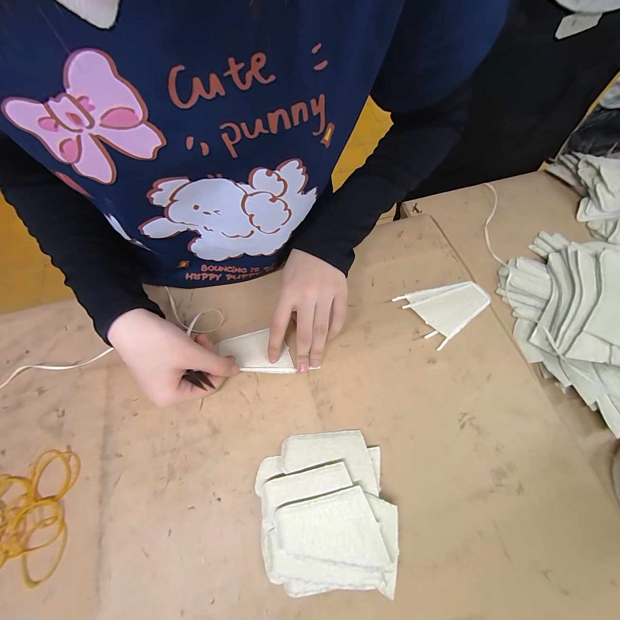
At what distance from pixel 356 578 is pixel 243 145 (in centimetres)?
34.0

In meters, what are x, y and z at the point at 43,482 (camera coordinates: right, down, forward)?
(-0.256, 0.165, 0.253)

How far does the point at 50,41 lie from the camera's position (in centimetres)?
13.7

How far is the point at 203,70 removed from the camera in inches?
6.37

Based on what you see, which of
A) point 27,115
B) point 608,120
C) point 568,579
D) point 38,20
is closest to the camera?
point 38,20

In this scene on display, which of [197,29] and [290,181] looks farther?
[290,181]

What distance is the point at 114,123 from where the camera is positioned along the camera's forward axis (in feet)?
0.533

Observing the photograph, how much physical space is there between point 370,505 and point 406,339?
0.555 ft

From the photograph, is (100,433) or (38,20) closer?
(38,20)

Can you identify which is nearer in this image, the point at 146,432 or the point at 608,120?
the point at 146,432

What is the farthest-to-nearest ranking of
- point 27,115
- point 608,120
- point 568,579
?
point 608,120, point 568,579, point 27,115

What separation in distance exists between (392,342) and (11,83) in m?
0.346

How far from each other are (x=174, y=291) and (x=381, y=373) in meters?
0.276

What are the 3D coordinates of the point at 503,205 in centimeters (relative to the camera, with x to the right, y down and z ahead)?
(31.2, -16.9, 42.5)

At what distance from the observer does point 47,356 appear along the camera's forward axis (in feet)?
0.994

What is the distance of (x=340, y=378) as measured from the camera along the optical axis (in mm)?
293

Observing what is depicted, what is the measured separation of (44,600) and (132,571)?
0.071 meters

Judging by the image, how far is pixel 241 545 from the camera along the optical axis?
233mm

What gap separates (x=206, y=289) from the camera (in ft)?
1.111

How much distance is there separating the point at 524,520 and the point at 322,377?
0.219 m

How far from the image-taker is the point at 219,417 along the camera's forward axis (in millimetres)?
277

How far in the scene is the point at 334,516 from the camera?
0.723 ft

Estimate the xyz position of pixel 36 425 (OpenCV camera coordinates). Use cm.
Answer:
(-28.5, 12.0, 27.4)
